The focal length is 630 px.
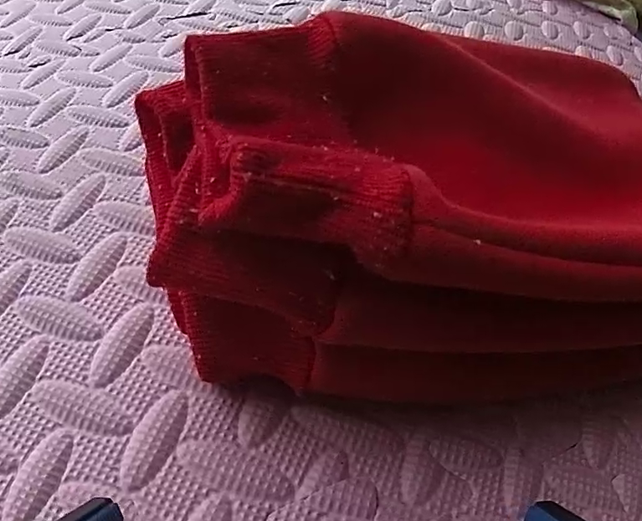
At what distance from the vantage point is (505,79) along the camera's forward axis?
0.210 metres

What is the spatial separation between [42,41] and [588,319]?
320mm

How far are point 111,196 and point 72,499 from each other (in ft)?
0.417

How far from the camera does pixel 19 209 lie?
9.18 inches

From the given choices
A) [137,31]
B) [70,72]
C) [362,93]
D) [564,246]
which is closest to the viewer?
[564,246]

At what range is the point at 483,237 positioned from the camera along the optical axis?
0.153 m

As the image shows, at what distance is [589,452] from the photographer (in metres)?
0.192

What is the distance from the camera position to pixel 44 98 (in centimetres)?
28.6

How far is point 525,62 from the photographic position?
244mm

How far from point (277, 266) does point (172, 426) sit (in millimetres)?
64

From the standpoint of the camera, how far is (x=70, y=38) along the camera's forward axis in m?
0.328

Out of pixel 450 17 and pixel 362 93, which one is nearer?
pixel 362 93

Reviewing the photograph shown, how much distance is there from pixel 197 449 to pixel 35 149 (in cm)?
16.4

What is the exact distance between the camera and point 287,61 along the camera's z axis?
0.592 ft

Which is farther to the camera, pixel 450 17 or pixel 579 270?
pixel 450 17

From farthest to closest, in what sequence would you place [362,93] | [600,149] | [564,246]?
[600,149] → [362,93] → [564,246]

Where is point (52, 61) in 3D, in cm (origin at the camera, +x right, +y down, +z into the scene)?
(-14.6, -11.4, 30.9)

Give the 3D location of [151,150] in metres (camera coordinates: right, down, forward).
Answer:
(-0.051, -0.034, 0.184)

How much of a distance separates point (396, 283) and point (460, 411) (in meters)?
0.064

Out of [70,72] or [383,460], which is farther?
[70,72]

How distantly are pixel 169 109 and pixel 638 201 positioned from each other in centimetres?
17.1

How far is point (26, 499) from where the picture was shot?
0.156m

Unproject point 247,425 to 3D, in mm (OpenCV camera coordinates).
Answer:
(-23, 50, 184)
